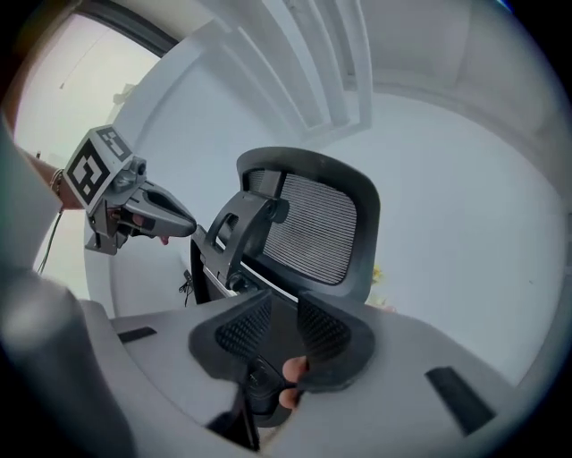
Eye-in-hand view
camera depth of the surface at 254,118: 58 cm.
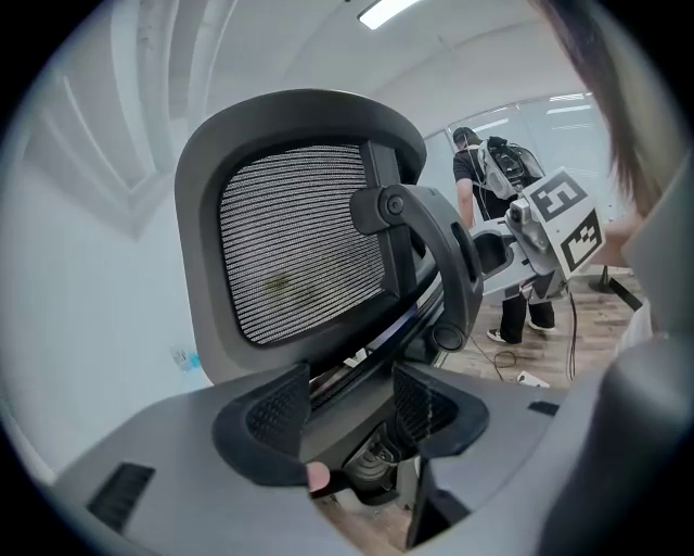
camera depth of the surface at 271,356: 9 cm.
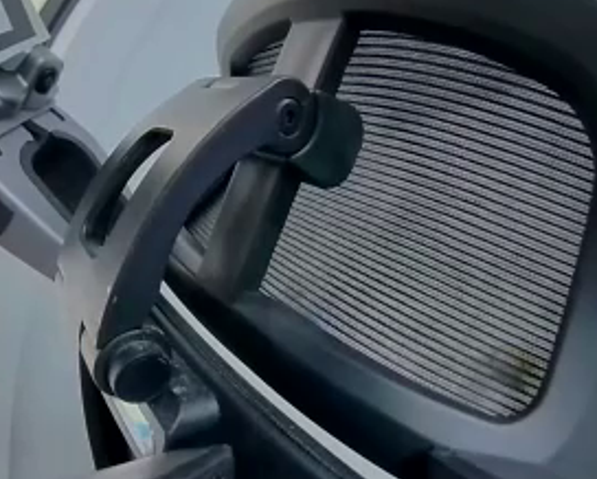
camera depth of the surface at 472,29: 10 cm.
